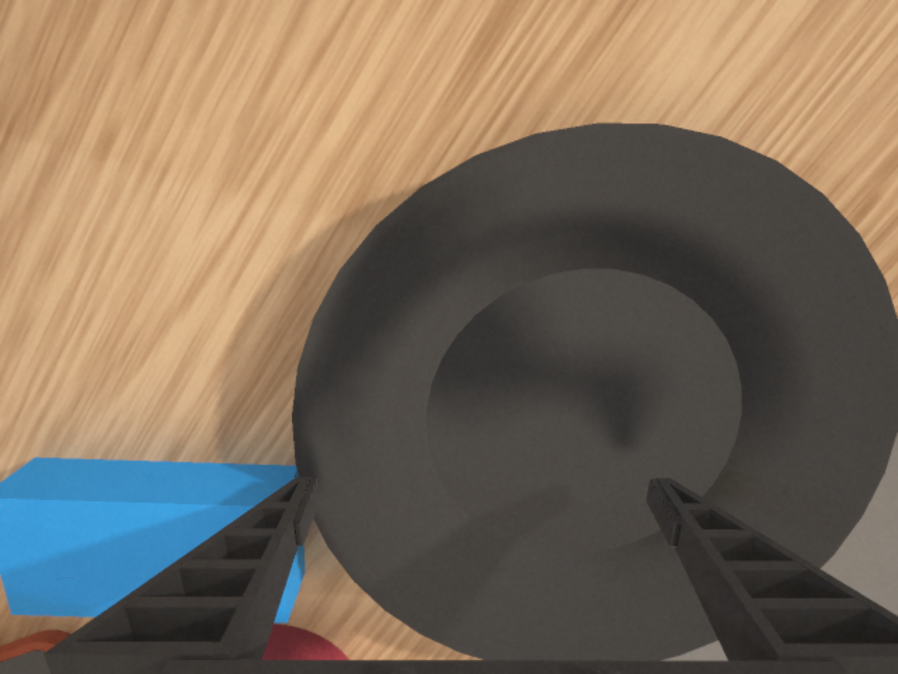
1. Does the direction the gripper faces take it within 0.028 m of the plate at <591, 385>? True or false?
false
2. How far does the block sit to either side of the jaws?
Around 0.103 m to the left.
3. How much space is there between your fingertips and pixel <261, 393>?
0.072 m, roughly.
4. From where the fingers are now, what move reaches pixel <556, 49>? Give all three directions.
Shift 0.017 m to the right, 0.113 m up and 0.024 m forward.
5. Give me the range from the camera to the block.
The block sits about 0.154 m away.
6. Based on the hand-eye camera, up or down to aim at the block?
Should be down.
7. Pixel <876, 236>: lateral and vertical shift needed to align the TCP?
It needs 0.108 m to the right and 0.067 m up.
